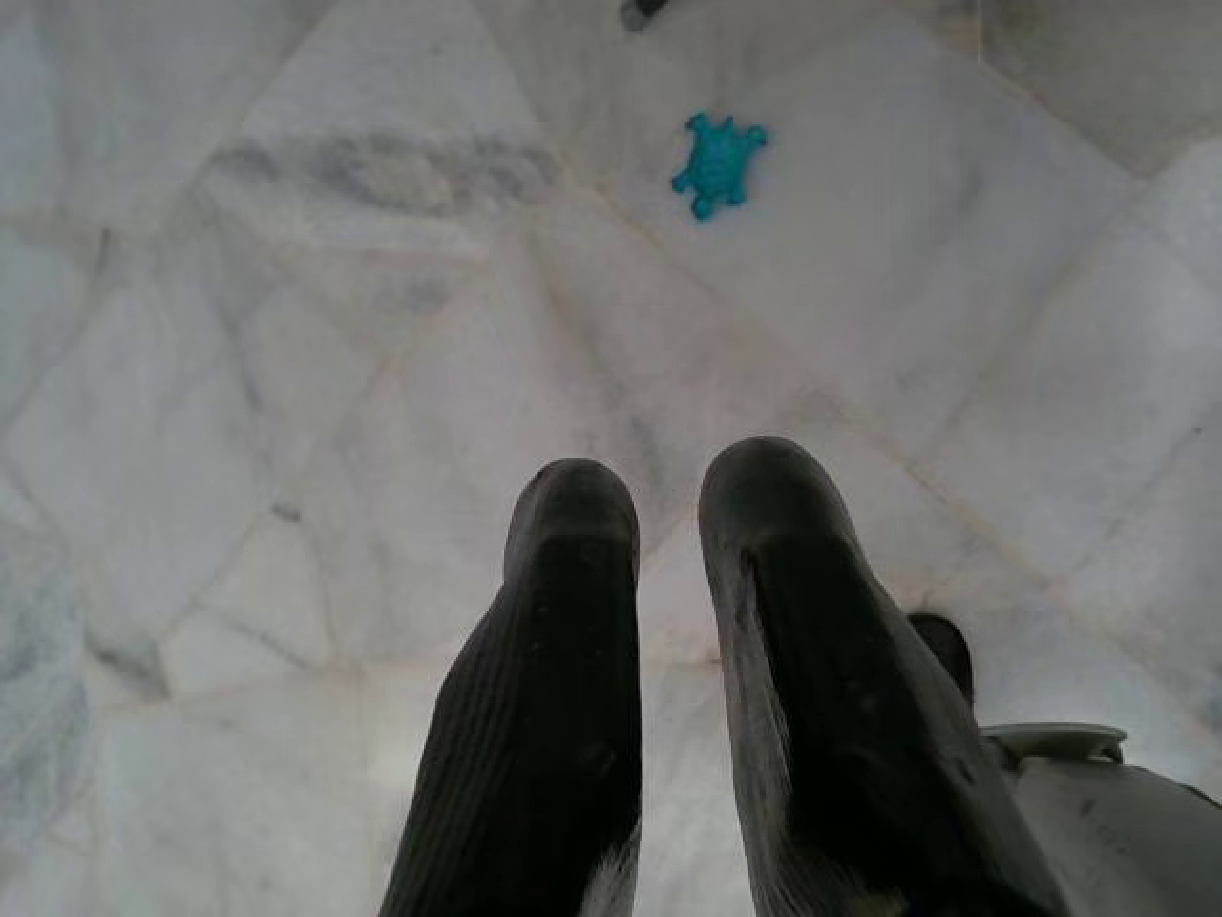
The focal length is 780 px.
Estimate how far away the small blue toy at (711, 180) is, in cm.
66.8
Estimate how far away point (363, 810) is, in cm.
74.2
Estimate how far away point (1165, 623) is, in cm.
59.5
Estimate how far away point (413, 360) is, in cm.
74.8
